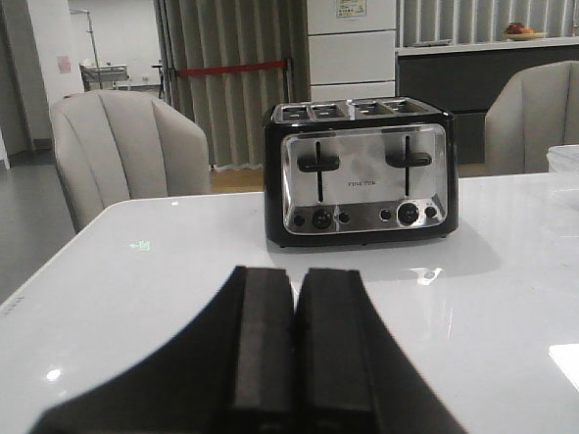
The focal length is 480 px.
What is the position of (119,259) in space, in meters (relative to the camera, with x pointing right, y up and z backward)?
(-0.237, -0.058, -0.679)

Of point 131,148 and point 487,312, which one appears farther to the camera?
point 131,148

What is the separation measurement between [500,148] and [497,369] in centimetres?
140.0

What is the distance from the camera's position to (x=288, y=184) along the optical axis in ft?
2.080

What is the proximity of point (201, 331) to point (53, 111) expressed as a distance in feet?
4.978

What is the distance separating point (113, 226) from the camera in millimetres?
808

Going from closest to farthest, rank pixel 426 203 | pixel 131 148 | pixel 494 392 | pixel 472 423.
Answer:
pixel 472 423, pixel 494 392, pixel 426 203, pixel 131 148

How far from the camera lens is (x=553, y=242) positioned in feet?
2.087

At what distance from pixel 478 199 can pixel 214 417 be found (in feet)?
2.709

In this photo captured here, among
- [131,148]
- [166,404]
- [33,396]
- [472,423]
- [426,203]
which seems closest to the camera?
[166,404]

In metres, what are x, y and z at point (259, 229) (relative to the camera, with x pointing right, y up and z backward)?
(-0.047, -0.020, -0.750)

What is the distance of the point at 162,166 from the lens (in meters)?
1.640

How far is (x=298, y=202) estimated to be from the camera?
2.112ft

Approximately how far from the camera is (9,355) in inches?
18.77

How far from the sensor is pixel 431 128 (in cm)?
60.3

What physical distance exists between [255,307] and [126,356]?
0.407 m

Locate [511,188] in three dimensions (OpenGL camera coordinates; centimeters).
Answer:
(39.8, 5.1, -85.6)

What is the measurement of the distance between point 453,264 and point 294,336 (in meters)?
0.544

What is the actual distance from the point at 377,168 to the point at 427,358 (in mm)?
271

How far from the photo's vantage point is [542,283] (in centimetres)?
53.6

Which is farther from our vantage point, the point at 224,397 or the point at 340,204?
the point at 340,204

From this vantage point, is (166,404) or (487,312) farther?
(487,312)

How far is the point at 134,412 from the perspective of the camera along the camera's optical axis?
0.064 m
